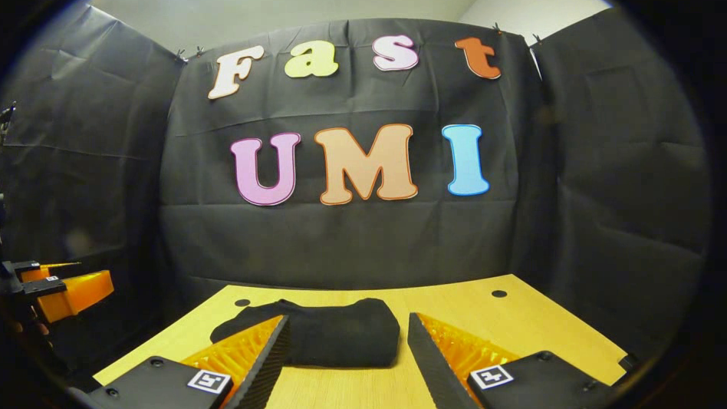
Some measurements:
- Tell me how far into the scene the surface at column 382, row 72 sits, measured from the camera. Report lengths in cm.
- 91.4 centimeters
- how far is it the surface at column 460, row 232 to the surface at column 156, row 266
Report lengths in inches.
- 53.7 inches
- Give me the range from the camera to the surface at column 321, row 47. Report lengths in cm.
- 92.8 centimeters
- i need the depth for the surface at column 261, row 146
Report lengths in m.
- 0.926 meters
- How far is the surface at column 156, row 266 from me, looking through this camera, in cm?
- 86.5 centimeters
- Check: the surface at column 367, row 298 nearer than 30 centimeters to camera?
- no
